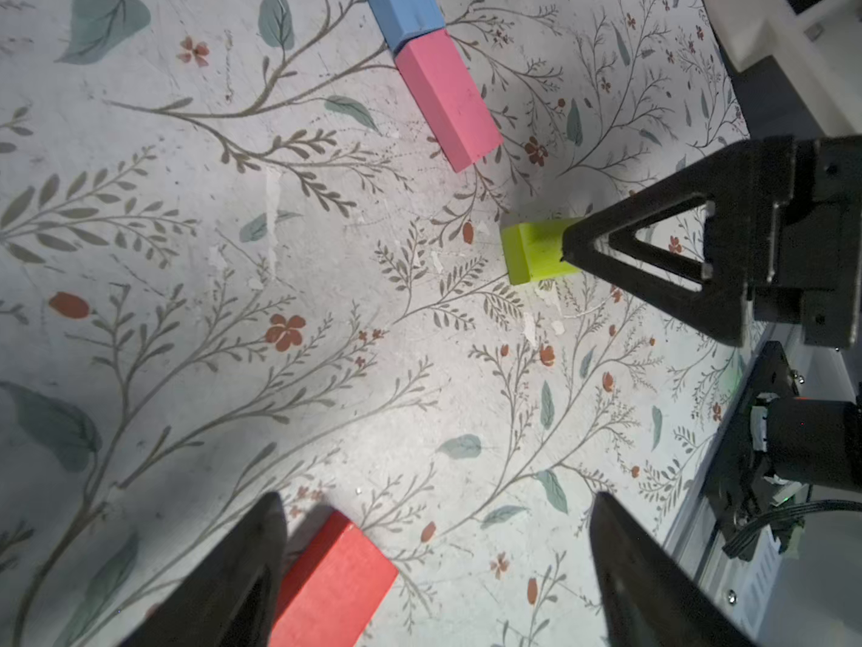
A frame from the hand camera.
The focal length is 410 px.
[request] Is the pink block at (431, 65) still farther away than 10 centimeters along the line the tool tip is pointing?
(A) Yes
(B) No
[reply] (A) Yes
[request] Please say if the red block at (334, 590) is on the left or right of the tool.
(A) right
(B) left
[reply] (B) left
[request] What's the approach-axis offset to the light blue block at (410, 0) from the fingertips?
(A) 9 centimeters
(B) 5 centimeters
(C) 17 centimeters
[reply] (C) 17 centimeters
[request] Looking at the image, is the light blue block at (410, 0) situated on the gripper's left or right?
(A) right
(B) left
[reply] (B) left
[request] To center the gripper's aim on the pink block at (431, 65), which vertical direction in the camera picture?
(A) down
(B) up
[reply] (B) up
